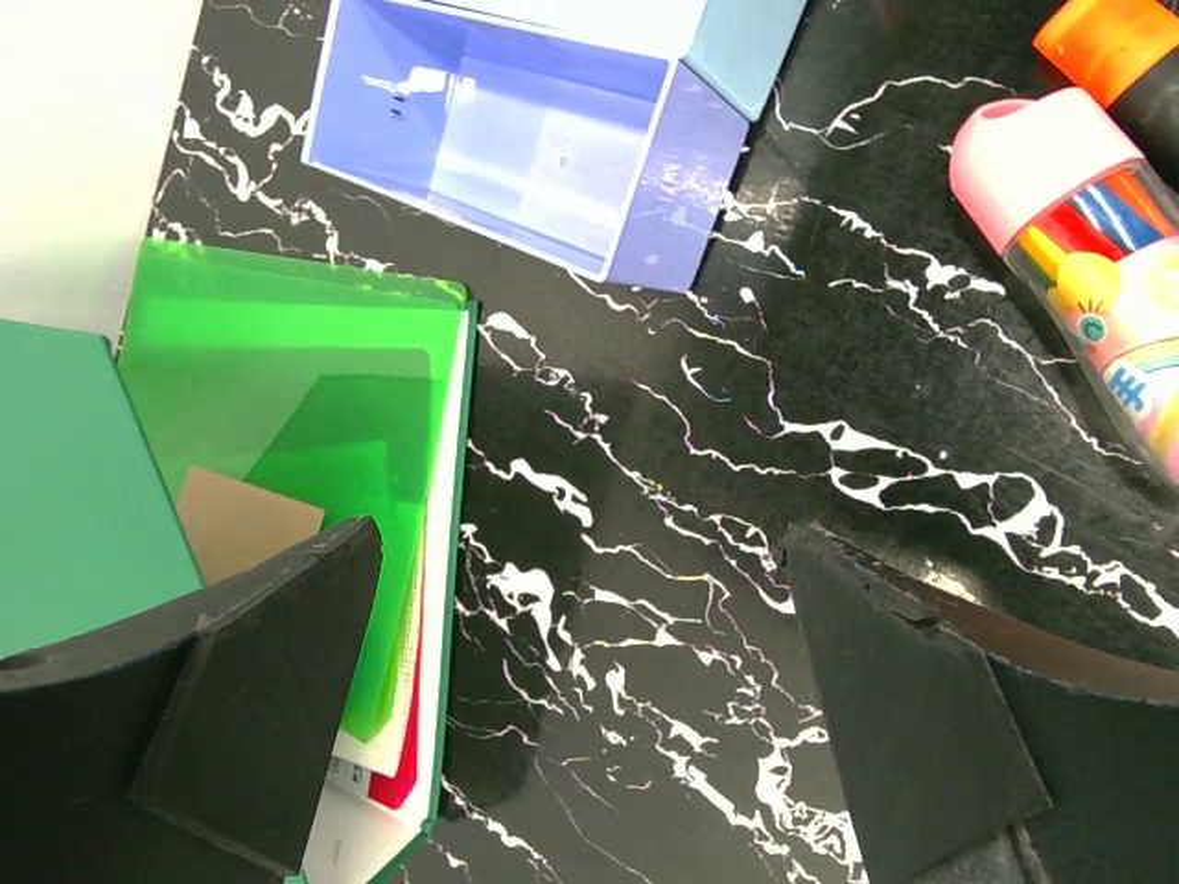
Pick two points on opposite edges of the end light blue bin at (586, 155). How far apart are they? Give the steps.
Physical size ≈ 17.9 cm
Edges: (315, 97), (724, 191)
Apparent size = √((724 − 315)² + (191 − 97)²) = 420 px
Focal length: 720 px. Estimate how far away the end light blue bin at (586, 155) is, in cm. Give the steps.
Distance = focal length × physical size ÷ apparent size = 720 × 17.9 ÷ 420 = 30.7 cm
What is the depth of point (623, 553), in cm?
32.4
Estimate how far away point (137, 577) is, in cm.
23.3
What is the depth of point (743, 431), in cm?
29.3
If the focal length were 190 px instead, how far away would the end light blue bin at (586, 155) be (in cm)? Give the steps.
Distance = focal length × physical size ÷ apparent size = 190 × 17.9 ÷ 420 = 8.1 cm
